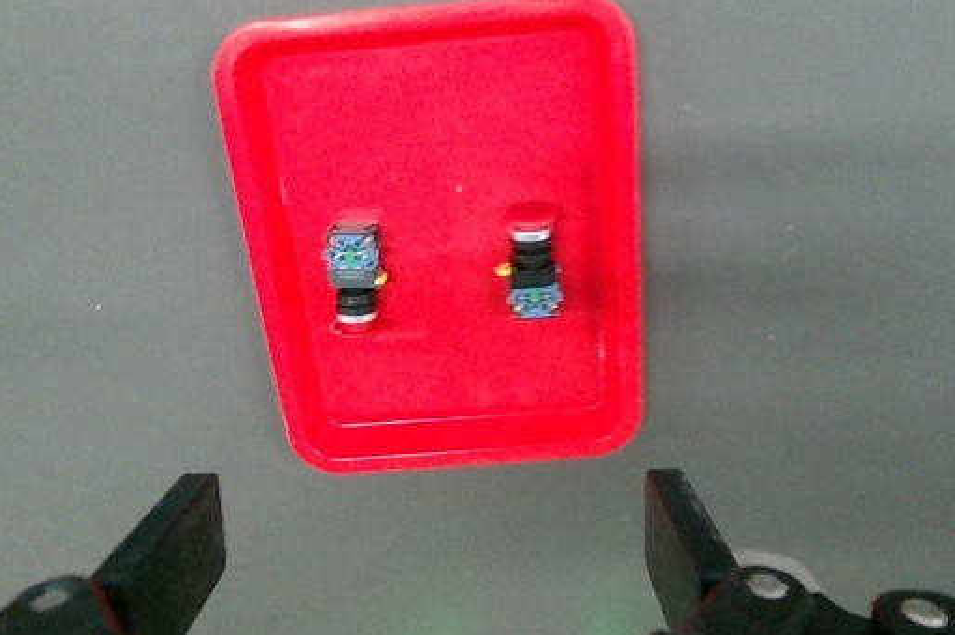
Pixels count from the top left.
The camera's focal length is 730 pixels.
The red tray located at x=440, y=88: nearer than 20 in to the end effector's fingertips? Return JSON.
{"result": true}

